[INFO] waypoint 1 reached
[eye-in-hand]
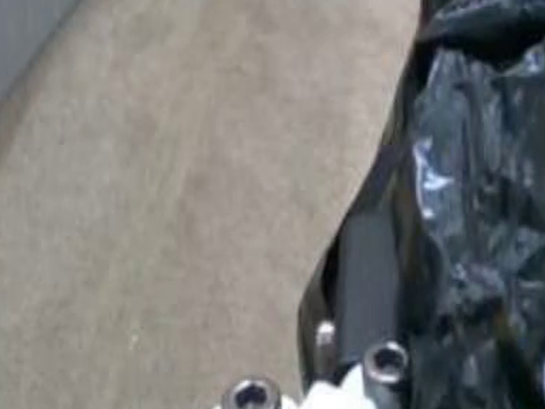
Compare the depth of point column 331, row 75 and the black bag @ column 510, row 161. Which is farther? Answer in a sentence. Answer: My answer is point column 331, row 75.
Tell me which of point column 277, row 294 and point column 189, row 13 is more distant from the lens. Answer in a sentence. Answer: Point column 189, row 13 is the farther one.
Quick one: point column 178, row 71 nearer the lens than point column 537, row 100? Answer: No.
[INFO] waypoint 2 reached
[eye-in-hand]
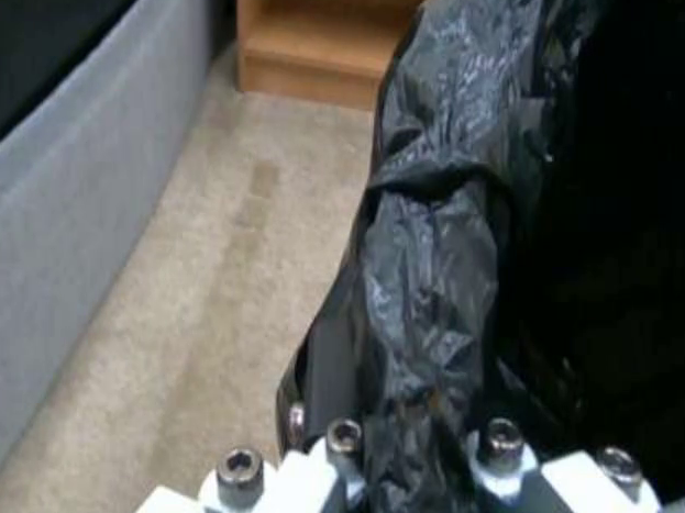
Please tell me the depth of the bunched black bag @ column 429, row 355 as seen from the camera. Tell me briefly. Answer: About 10.4 cm from the camera.
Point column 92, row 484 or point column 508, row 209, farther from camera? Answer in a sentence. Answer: My answer is point column 92, row 484.
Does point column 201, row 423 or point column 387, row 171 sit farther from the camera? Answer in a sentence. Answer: Point column 201, row 423 is farther.
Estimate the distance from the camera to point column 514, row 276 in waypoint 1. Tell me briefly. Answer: Looks like 9.8 cm.
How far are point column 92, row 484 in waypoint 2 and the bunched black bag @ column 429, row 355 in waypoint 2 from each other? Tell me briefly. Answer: Around 49.4 cm.
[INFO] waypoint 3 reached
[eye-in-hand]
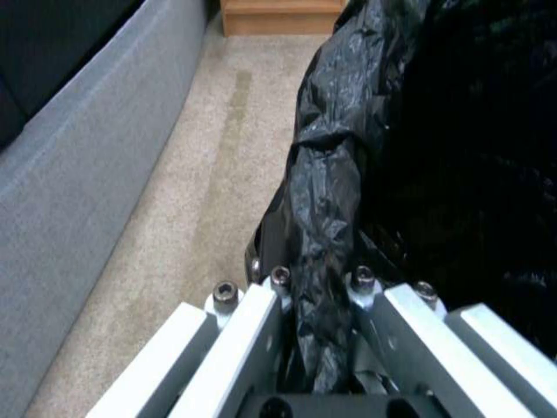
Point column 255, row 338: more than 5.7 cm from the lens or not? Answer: Yes.
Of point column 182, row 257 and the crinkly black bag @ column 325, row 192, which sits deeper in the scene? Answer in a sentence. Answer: Point column 182, row 257, it's more distant.
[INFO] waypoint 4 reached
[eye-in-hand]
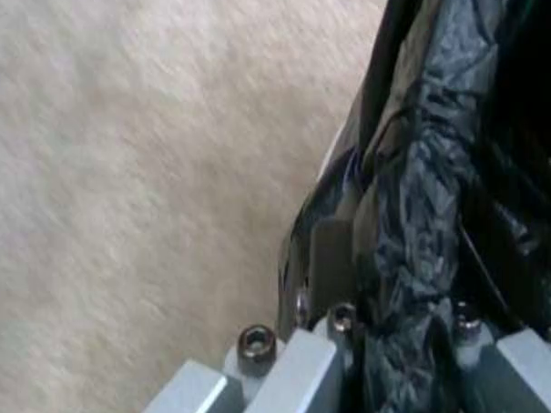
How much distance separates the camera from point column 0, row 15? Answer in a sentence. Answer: I'd estimate 35.3 cm.
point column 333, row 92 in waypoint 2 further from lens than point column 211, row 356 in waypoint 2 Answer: Yes.
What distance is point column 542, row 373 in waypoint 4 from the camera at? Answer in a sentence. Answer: Its depth is about 7.6 cm.
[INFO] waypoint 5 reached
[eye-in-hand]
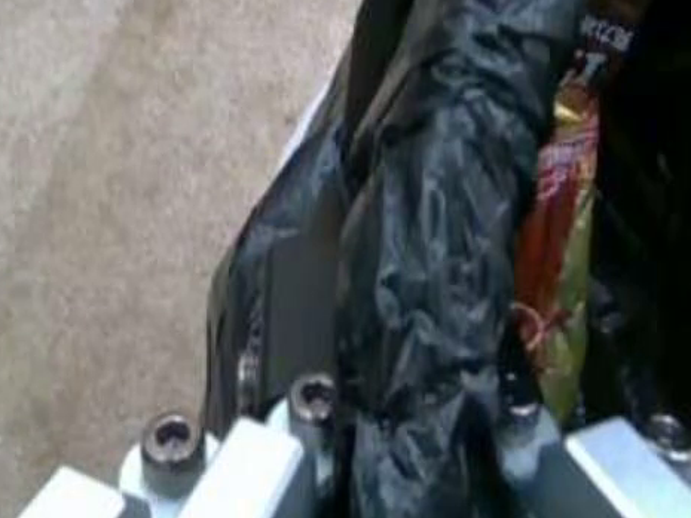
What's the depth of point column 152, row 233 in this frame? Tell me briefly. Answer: Close to 52.7 cm.
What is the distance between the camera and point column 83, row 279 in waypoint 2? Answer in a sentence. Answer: It's roughly 60.3 cm from the lens.
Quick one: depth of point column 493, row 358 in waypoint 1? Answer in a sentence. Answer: That's 9.4 cm.
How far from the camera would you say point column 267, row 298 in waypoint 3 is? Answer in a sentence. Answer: The depth is 9.0 cm.
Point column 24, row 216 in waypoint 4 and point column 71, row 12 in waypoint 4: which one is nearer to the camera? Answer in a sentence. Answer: Point column 24, row 216 in waypoint 4 is the nearer one.
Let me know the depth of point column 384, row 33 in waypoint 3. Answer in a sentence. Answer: I'd estimate 12.9 cm.
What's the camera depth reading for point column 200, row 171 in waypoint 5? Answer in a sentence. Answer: It's 56.9 cm away.
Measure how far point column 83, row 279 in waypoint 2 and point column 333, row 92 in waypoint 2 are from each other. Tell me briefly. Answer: Roughly 57.8 cm in a straight line.
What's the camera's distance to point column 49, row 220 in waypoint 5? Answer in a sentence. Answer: The depth is 51.0 cm.
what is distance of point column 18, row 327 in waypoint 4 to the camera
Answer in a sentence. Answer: It's 28.9 cm away.
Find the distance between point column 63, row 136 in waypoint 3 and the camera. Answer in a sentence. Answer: That's 37.0 cm.
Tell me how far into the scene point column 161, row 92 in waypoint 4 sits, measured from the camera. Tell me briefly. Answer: Estimated at 36.6 cm.
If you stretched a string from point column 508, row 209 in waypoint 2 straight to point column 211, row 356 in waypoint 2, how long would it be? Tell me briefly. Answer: Roughly 53.7 cm.
